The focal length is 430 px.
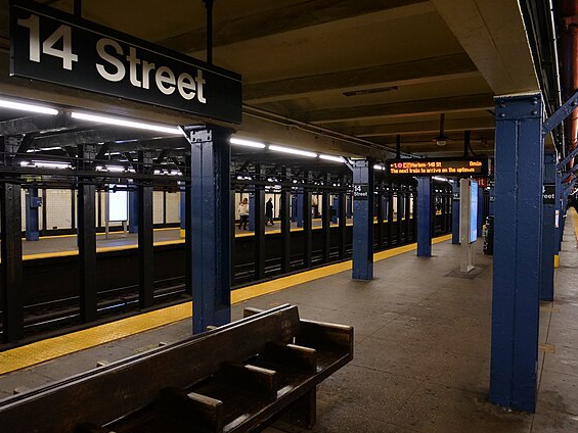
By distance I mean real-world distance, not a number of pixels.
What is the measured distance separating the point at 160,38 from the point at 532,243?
3.39 metres

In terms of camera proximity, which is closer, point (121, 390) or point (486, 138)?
point (121, 390)

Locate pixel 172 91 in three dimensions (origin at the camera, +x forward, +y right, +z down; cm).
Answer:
(238, -64, -69)

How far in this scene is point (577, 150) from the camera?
716 centimetres

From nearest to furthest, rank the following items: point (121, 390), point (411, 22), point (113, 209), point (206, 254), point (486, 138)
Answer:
1. point (121, 390)
2. point (411, 22)
3. point (206, 254)
4. point (486, 138)
5. point (113, 209)

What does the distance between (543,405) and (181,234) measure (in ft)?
41.9

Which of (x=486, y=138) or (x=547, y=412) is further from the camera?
(x=486, y=138)

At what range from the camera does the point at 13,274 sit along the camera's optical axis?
5.80 metres

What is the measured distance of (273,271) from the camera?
1318 centimetres

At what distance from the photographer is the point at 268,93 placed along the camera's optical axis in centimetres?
466

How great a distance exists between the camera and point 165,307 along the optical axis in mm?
6439

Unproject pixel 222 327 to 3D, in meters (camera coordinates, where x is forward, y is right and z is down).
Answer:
(2.94, -0.45, 0.75)

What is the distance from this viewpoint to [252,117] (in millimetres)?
5584

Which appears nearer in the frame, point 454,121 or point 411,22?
point 411,22

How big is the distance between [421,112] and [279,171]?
8752mm

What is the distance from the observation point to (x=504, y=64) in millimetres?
2840

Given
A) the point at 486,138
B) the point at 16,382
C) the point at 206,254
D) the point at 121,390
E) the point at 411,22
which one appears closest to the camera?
the point at 121,390

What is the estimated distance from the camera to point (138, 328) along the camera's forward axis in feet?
17.7

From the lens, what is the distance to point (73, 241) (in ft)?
43.8

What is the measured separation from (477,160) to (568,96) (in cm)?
204

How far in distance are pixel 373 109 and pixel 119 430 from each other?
15.8 feet

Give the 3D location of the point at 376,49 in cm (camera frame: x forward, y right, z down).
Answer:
(370, 76, -144)

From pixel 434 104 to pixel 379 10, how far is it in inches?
120
